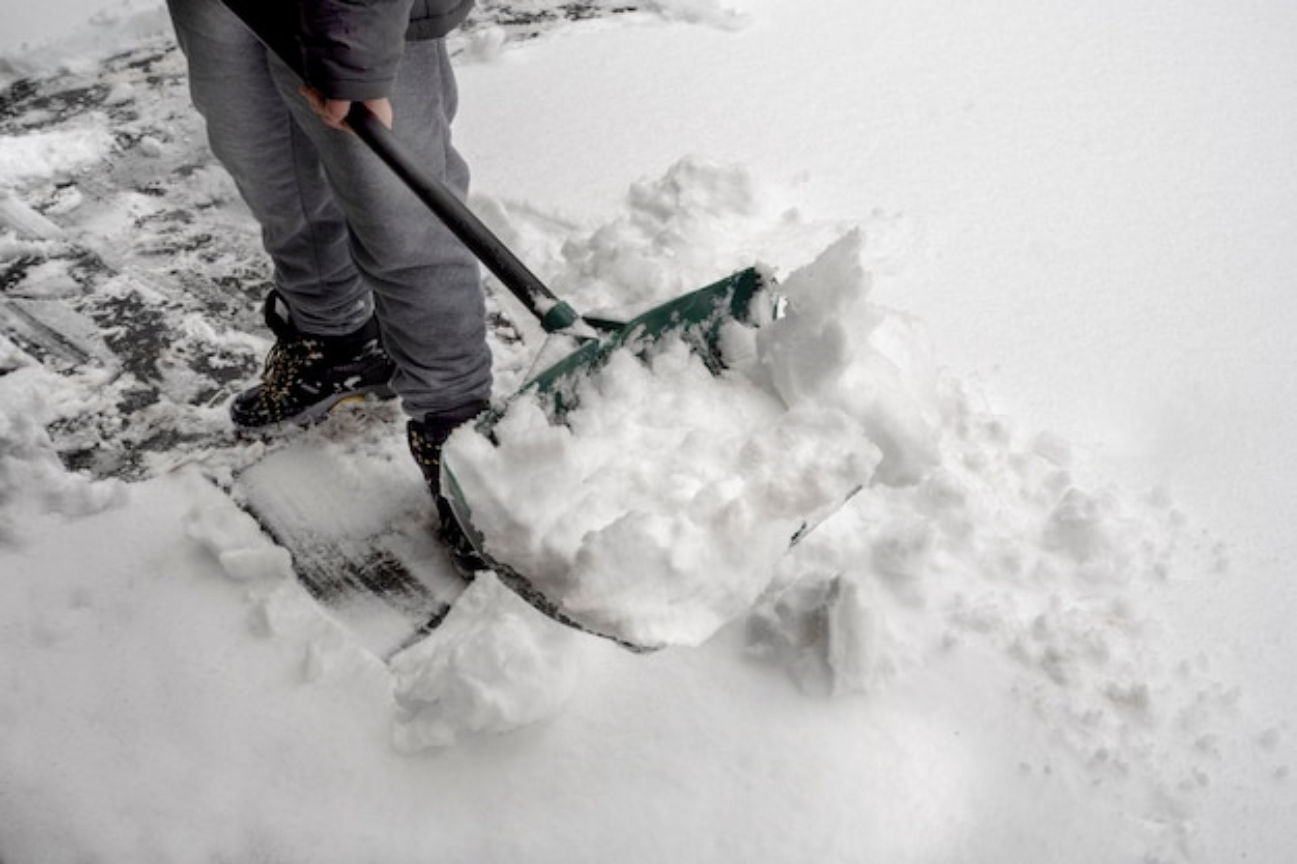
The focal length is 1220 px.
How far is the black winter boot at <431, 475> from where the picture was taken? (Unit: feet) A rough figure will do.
5 ft.
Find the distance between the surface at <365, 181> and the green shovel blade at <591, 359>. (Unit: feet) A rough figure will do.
1 ft.
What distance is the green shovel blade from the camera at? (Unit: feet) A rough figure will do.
4 ft.
